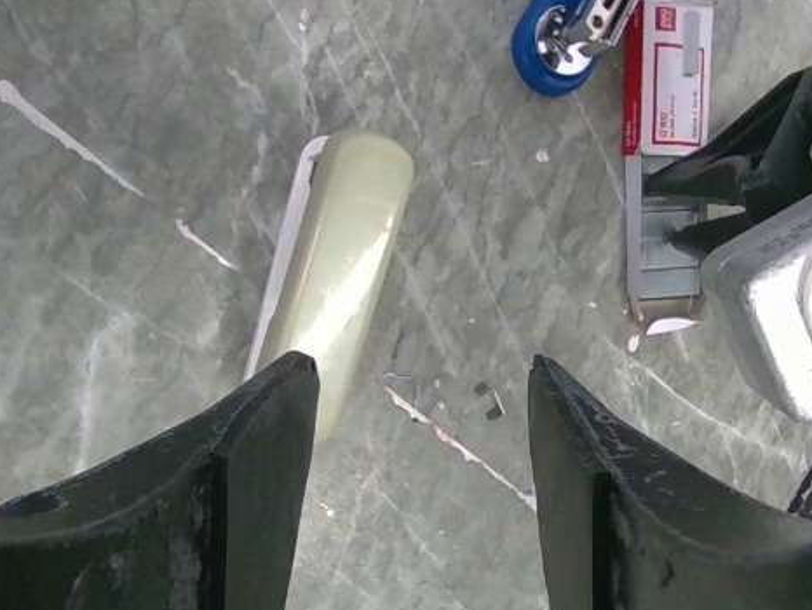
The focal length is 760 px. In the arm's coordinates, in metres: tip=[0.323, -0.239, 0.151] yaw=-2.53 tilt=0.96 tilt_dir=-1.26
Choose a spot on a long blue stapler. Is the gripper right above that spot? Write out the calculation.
Long blue stapler: pixel (568, 30)
Spot straight below the gripper: (315, 337)
Gap right in the image ~ 0.106 m
Gap up in the image ~ 0.118 m
Image right, in the arm's axes = (cos(yaw), sin(yaw)) = (cos(-2.53), sin(-2.53)) = (-0.819, -0.574)
Image up, in the arm's axes = (-sin(yaw), cos(yaw)) = (0.574, -0.819)
Move = gap right * image right + gap up * image up = 0.106 * (-0.819, -0.574) + 0.118 * (0.574, -0.819) = (-0.019, -0.157) m
Goal = tip + move = (0.323, -0.239) + (-0.019, -0.157) = (0.304, -0.396) m
Distance to move = sqrt((-0.019)**2 + (-0.157)**2) = 0.158 m
Lined up (within 0.02 m)? 0.158 >= 0.02, so no
